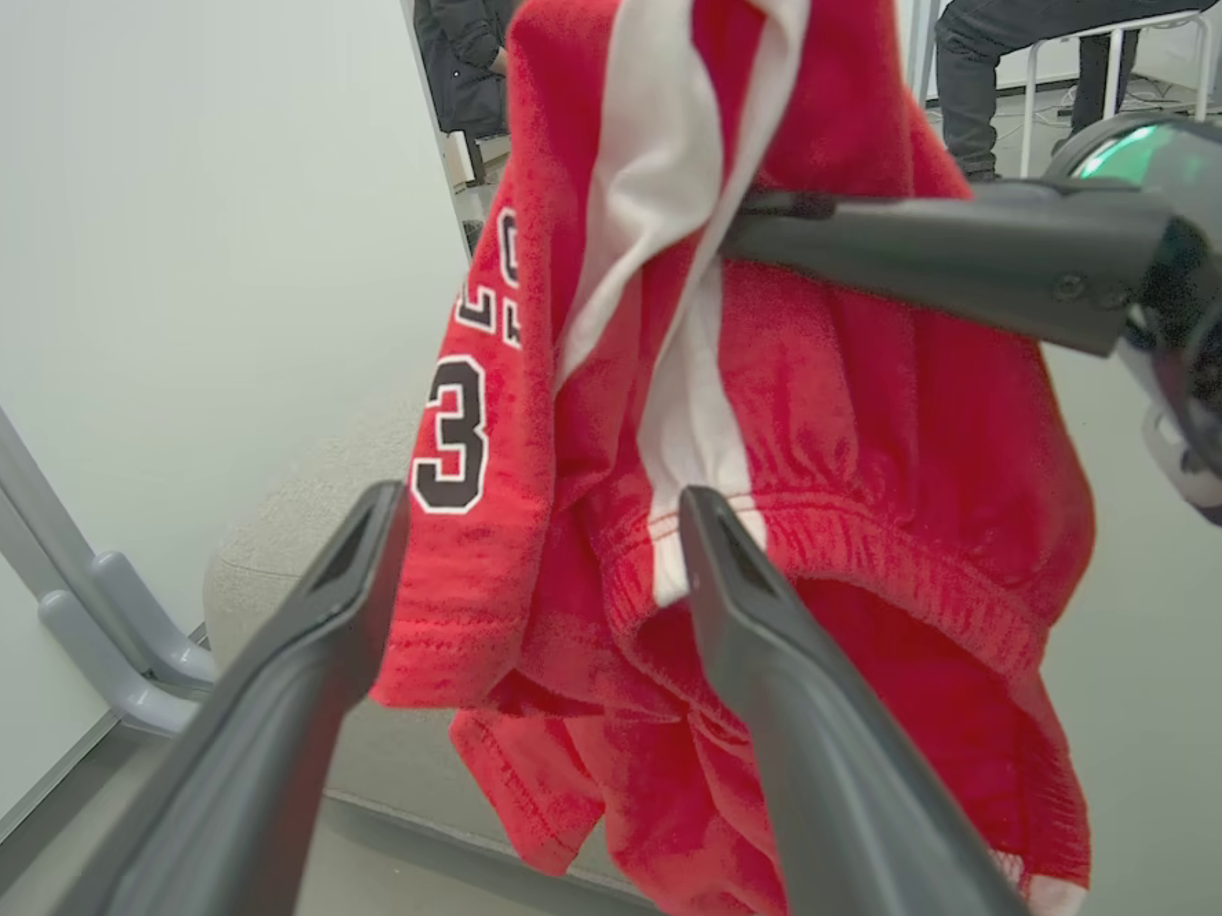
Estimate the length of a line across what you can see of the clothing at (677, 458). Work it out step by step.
Physical size ≈ 12.2 cm
Edges: (415, 456), (1077, 462)
Size in the image = sqrt((1077 - 415)^2 + (462 - 456)^2) = 662 px
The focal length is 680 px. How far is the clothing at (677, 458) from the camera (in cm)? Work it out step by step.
Distance = focal length * physical size / size in the image = 680 * 12.2 / 662 = 12.5 cm
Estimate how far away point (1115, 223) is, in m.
0.097
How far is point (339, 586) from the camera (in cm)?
8.1
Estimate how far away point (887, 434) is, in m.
0.127
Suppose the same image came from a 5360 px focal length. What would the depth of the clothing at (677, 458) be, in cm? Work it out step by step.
Distance = focal length * physical size / size in the image = 5360 * 12.2 / 662 = 98.8 cm
